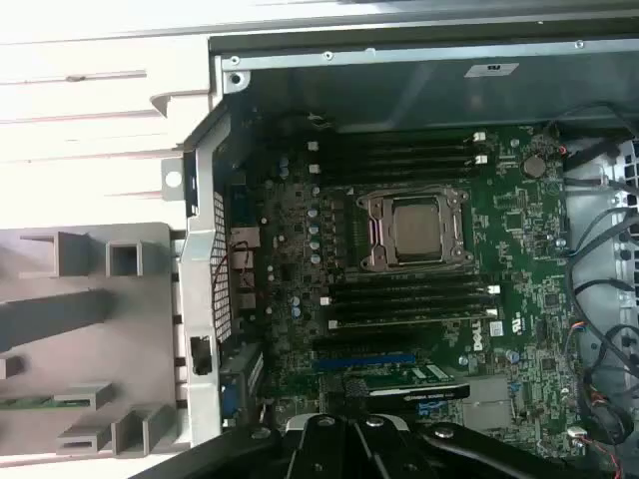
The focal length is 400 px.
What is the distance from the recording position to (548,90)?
290 millimetres

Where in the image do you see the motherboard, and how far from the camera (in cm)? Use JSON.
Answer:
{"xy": [300, 259], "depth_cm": 35.6}

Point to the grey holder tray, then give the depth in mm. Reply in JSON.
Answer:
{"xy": [140, 349], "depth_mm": 363}

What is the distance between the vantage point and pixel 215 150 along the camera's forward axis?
0.736 feet

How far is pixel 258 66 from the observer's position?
21.1cm

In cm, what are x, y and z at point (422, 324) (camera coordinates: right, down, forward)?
(9.5, 7.2, 35.7)

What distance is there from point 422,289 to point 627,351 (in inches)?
7.67

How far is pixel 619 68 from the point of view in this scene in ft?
0.84

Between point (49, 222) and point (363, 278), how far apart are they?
0.30m

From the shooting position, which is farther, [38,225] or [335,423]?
[38,225]

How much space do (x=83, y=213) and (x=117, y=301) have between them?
0.09 metres

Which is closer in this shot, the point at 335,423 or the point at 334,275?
the point at 335,423

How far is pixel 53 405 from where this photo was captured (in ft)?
1.11

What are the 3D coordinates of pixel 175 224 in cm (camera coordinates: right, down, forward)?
(-13.4, -2.0, 37.3)

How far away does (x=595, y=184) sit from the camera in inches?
14.68

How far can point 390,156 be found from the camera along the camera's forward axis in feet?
1.18

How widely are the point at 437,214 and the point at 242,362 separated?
8.26 inches

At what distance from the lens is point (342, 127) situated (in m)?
0.35
